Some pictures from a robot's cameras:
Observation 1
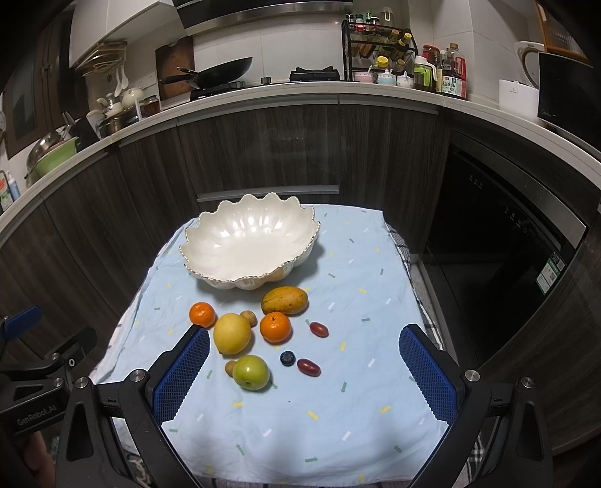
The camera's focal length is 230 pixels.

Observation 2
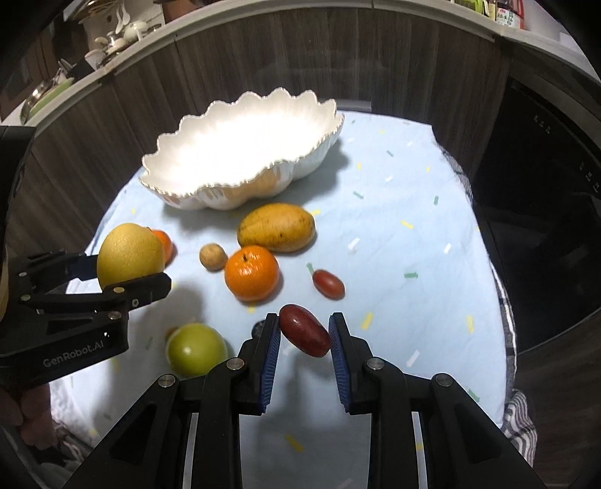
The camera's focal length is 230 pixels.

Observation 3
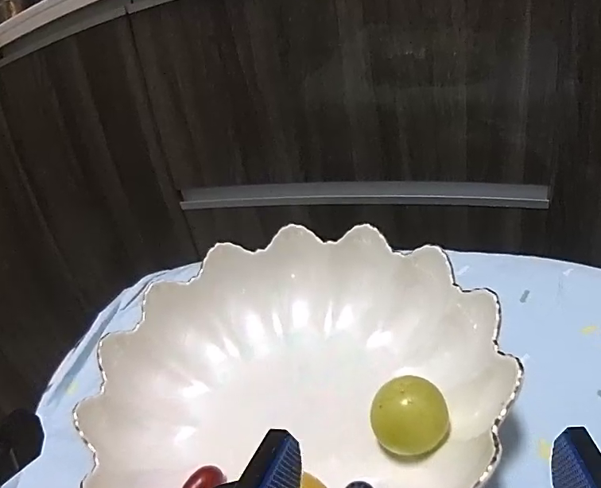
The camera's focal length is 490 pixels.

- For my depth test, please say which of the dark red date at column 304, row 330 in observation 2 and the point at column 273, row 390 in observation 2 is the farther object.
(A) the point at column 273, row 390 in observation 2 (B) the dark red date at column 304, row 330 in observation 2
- (A)
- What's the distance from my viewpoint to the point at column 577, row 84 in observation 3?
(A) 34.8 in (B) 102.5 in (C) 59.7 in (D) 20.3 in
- (D)
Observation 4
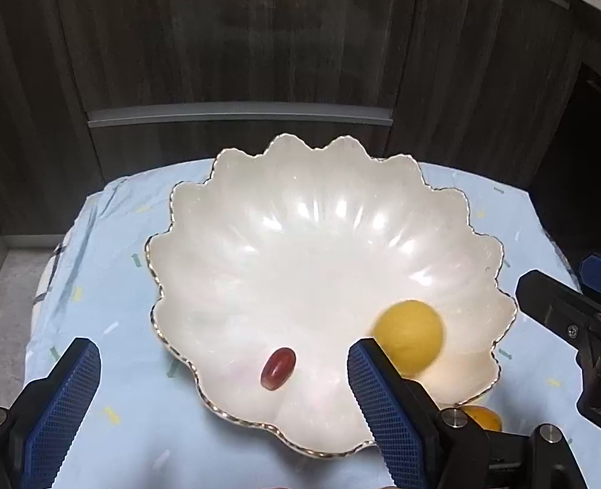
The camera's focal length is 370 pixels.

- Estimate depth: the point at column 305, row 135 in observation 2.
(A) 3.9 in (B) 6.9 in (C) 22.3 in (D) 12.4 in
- (D)
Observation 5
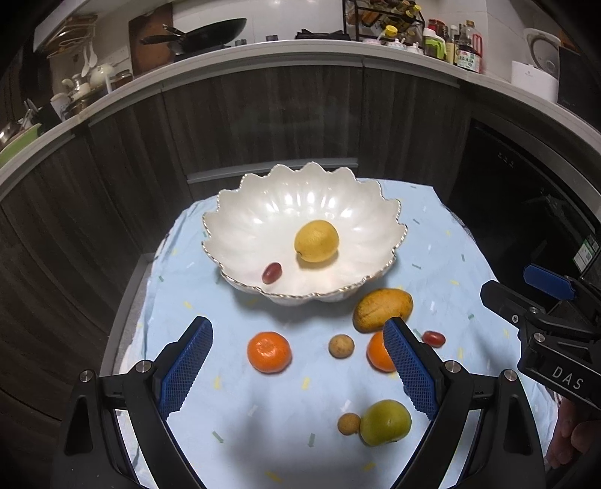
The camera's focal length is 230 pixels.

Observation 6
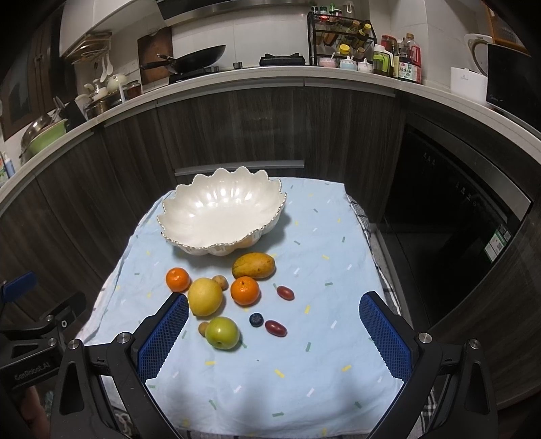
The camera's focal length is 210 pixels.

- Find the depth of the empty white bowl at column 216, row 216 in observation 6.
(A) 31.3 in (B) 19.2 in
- (B)
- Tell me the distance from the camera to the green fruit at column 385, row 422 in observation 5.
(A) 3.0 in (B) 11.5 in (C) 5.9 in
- (C)
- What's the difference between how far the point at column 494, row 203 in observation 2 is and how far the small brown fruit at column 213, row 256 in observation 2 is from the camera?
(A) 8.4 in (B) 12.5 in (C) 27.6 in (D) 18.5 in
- (B)
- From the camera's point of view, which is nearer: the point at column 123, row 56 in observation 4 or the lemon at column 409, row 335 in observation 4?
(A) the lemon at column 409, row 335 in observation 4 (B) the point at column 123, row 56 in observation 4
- (A)
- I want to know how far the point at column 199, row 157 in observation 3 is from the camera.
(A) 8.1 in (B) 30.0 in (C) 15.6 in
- (B)
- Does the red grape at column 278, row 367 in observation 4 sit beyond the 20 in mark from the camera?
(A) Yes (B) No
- (B)
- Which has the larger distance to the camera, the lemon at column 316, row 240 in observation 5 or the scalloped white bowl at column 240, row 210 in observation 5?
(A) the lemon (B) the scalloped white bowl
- (B)
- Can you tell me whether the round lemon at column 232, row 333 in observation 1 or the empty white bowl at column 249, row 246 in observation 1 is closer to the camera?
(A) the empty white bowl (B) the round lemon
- (B)
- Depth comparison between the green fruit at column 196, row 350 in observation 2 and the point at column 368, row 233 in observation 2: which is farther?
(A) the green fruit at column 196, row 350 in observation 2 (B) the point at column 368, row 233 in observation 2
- (B)
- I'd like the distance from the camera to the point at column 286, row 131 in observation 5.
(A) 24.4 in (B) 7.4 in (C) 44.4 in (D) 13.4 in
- (A)
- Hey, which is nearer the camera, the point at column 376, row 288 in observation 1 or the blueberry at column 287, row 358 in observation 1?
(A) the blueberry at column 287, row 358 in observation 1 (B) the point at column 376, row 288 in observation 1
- (A)
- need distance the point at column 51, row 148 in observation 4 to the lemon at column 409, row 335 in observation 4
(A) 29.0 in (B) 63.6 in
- (A)
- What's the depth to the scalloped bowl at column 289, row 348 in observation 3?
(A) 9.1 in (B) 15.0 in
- (B)
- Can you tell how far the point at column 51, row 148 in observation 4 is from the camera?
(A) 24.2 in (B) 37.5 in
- (A)
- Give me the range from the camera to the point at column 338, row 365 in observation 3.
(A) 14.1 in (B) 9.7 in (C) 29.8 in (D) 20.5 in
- (A)
